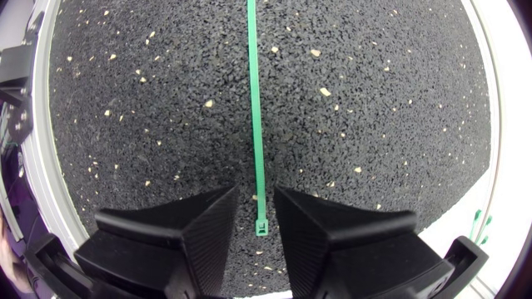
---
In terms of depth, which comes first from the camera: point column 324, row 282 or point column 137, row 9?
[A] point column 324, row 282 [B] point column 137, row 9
A
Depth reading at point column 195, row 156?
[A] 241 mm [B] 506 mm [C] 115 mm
C
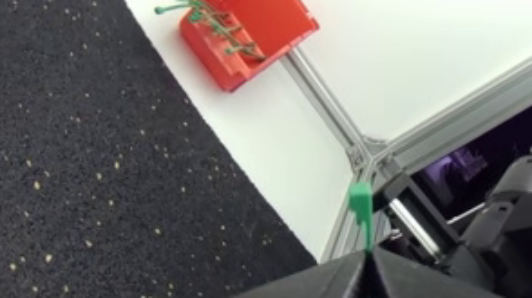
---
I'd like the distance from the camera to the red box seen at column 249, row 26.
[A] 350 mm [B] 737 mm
B
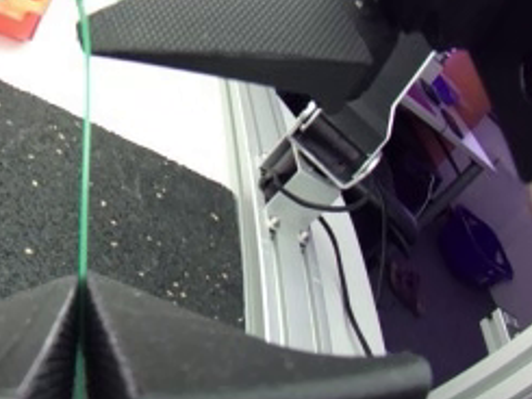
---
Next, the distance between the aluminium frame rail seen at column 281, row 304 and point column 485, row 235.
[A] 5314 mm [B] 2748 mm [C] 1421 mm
B
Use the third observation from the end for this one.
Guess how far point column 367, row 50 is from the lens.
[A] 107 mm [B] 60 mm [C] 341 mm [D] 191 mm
A
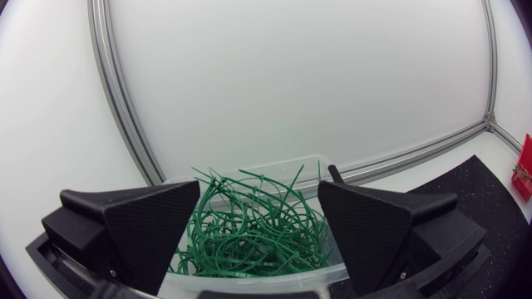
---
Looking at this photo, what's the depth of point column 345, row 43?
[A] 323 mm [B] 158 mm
A
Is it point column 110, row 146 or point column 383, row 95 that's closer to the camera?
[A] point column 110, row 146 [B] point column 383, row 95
A
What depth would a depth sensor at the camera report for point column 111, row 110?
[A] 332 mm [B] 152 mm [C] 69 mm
A
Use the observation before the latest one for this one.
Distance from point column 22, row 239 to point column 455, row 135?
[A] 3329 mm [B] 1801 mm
B
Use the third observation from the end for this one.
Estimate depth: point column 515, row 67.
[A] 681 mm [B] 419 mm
A
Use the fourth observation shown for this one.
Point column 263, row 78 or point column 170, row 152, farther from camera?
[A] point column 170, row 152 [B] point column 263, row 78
A
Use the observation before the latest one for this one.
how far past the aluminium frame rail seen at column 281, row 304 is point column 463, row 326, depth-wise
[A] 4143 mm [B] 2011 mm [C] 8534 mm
B
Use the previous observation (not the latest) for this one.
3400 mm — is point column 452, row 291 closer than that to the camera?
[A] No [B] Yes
B
